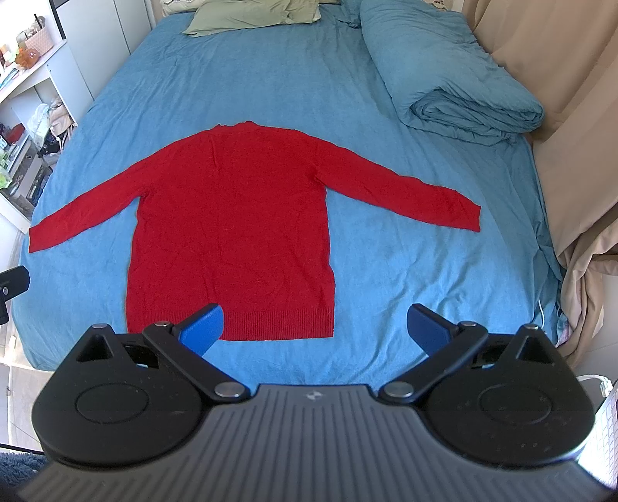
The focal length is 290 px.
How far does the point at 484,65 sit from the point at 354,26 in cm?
70.4

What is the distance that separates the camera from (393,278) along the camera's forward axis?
0.58 m

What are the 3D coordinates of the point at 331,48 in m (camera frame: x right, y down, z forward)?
(0.082, -0.938, 1.050)

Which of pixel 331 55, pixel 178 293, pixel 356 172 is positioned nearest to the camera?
pixel 178 293

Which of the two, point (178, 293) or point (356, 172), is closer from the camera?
point (178, 293)

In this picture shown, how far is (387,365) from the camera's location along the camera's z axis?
50.3 cm

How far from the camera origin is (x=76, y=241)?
1.931ft

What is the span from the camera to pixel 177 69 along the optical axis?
0.97m

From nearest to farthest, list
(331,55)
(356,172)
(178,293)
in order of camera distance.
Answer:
(178,293) < (356,172) < (331,55)

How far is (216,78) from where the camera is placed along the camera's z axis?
3.053 ft

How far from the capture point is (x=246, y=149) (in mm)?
735

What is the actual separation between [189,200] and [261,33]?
3.423 ft

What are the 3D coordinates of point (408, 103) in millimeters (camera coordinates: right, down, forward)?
(255, -410, 665)

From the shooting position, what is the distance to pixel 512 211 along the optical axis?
68.9 cm

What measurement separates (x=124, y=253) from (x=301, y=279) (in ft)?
1.41

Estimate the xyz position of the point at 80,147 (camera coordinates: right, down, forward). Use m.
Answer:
(-0.851, -0.398, 0.741)

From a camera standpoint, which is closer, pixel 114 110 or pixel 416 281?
pixel 416 281

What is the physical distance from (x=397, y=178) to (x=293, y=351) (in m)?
0.49

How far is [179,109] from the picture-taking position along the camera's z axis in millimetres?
839

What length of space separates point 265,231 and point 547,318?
2.438 ft

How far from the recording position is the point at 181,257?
582 mm

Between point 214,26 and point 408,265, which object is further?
point 214,26

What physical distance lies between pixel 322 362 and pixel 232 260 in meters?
0.27
